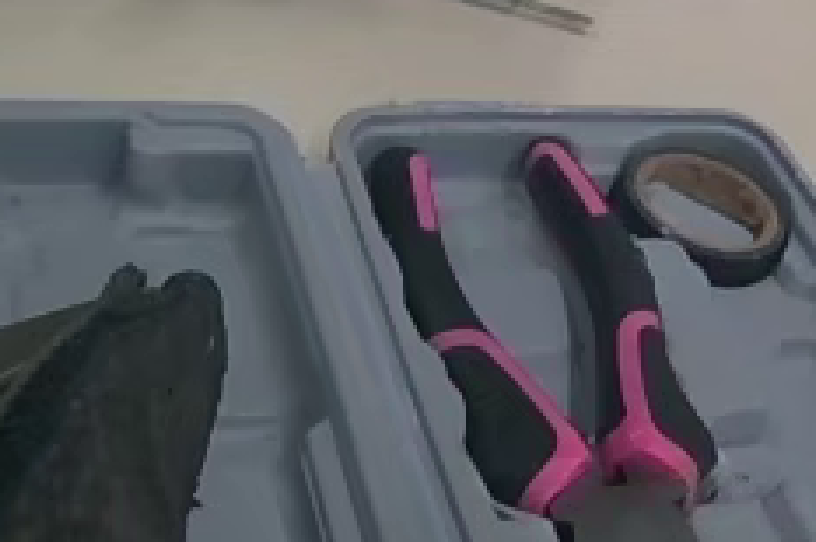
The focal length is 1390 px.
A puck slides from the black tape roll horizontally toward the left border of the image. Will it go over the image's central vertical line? Yes
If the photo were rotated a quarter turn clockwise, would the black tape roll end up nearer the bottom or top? Bottom
